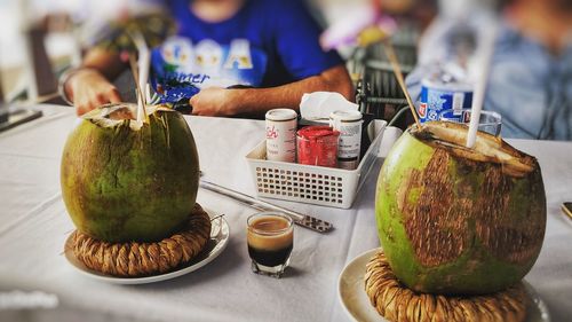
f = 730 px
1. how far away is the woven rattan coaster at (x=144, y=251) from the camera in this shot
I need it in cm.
85 cm.
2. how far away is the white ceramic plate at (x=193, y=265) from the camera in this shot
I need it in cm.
87 cm.
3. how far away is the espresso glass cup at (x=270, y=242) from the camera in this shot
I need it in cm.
87 cm.
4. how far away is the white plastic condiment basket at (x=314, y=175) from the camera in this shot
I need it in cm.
106 cm.
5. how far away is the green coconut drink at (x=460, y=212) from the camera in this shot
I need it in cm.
74 cm.
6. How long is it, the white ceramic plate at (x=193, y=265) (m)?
0.19 m.
